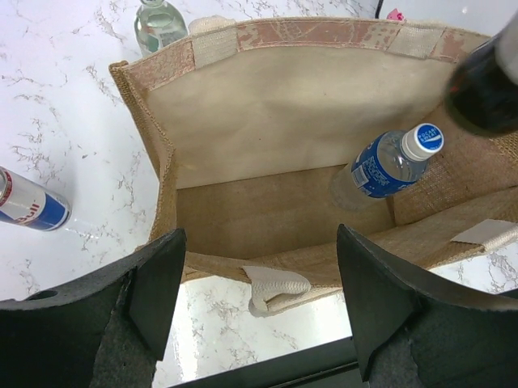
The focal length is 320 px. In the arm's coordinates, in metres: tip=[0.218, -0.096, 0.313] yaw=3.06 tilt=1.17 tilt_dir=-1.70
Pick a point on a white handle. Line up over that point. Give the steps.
White handle: pixel (275, 289)
Spot straight below the gripper: (238, 270)
Error right in the image ≈ 0.013 m
Error up in the image ≈ -0.025 m
Image right, in the arm's axes = (cos(yaw), sin(yaw)) = (cos(3.06), sin(3.06)) = (-0.997, 0.082)
Image up, in the arm's axes = (-sin(yaw), cos(yaw)) = (-0.082, -0.997)
Move = error right * image right + error up * image up = 0.013 * (-0.997, 0.082) + (-0.025) * (-0.082, -0.997) = (-0.011, 0.026) m
New position = tip + move = (0.218, -0.096) + (-0.011, 0.026) = (0.207, -0.070) m
Distance to move = sqrt((-0.011)^2 + 0.026^2) = 0.028 m
Lined up before moving (within 0.02 m)? 0.028 >= 0.02, so no
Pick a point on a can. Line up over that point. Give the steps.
Can: pixel (33, 206)
Spot straight below the gripper: (238, 270)
Error right in the image ≈ -0.232 m
Error up in the image ≈ 0.062 m
Image right, in the arm's axes = (cos(yaw), sin(yaw)) = (cos(3.06), sin(3.06)) = (-0.997, 0.082)
Image up, in the arm's axes = (-sin(yaw), cos(yaw)) = (-0.082, -0.997)
Move = error right * image right + error up * image up = -0.232 * (-0.997, 0.082) + 0.062 * (-0.082, -0.997) = (0.226, -0.081) m
New position = tip + move = (0.218, -0.096) + (0.226, -0.081) = (0.444, -0.177) m
Distance to move = sqrt(0.226^2 + (-0.081)^2) = 0.240 m
Lined up before moving (within 0.02 m)? 0.240 >= 0.02, so no
